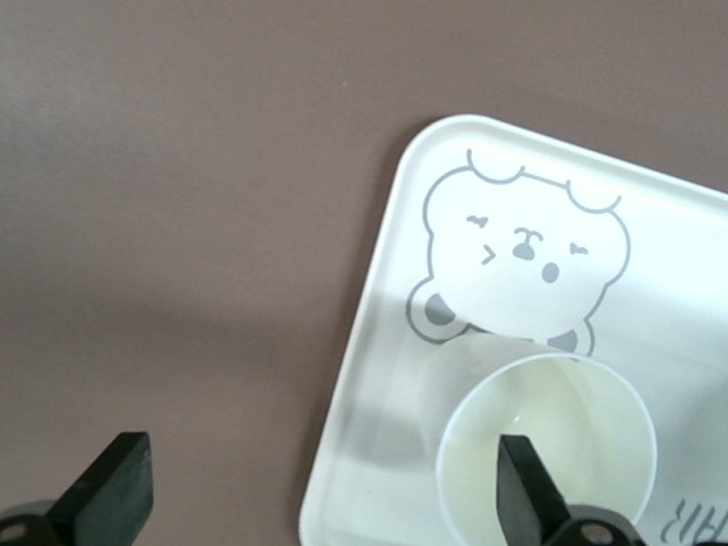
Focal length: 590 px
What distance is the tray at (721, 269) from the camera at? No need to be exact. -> 29 centimeters
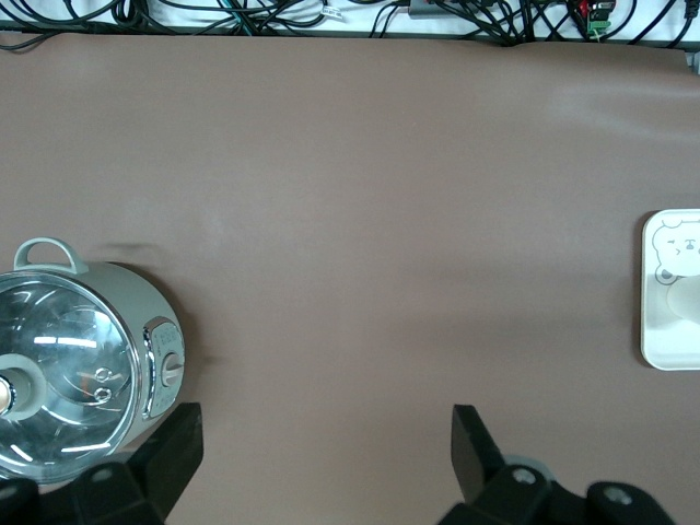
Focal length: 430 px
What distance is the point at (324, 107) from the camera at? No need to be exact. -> 58 centimeters
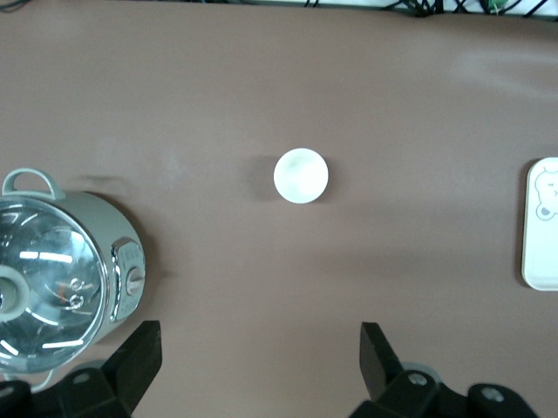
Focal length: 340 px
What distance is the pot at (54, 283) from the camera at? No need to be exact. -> 54 centimeters
